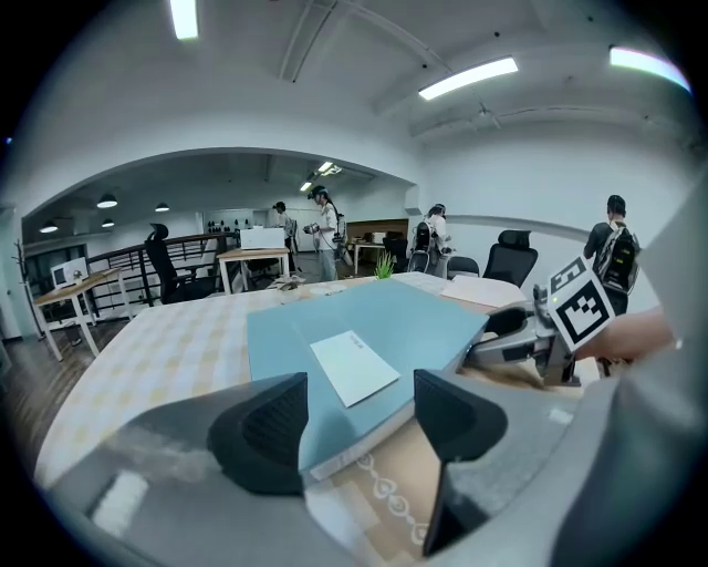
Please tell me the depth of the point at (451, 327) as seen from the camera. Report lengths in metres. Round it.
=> 0.2 m
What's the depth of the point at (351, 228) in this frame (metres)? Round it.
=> 5.6 m
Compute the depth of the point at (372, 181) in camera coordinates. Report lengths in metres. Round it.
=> 4.3 m
